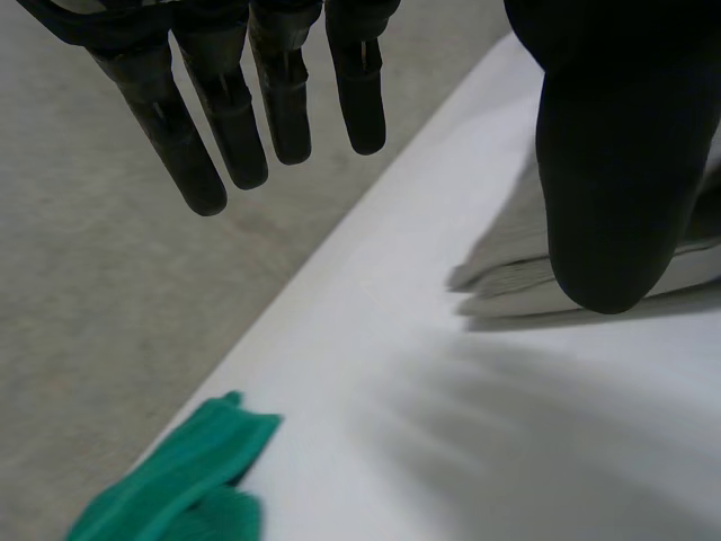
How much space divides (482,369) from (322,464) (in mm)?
124

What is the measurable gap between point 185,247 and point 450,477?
1.793 ft

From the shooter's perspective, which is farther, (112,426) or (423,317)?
(112,426)

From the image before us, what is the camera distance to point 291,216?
0.715 metres

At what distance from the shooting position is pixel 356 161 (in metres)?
0.764

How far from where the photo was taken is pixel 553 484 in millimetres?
176

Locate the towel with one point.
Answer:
(507, 265)

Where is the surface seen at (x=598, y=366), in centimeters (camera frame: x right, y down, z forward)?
(10.7, 4.2, 19.8)

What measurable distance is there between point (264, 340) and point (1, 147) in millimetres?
409

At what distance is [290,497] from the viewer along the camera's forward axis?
288 mm

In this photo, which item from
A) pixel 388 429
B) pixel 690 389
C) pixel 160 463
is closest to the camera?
pixel 690 389

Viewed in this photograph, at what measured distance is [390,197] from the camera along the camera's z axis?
623mm

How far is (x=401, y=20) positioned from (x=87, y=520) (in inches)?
33.36

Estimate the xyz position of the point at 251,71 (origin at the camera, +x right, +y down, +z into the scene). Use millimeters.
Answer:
(-170, -314, 680)

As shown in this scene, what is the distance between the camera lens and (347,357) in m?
0.368

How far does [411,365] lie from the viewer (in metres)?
0.297

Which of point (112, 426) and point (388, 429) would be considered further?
point (112, 426)

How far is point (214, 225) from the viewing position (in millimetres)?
664
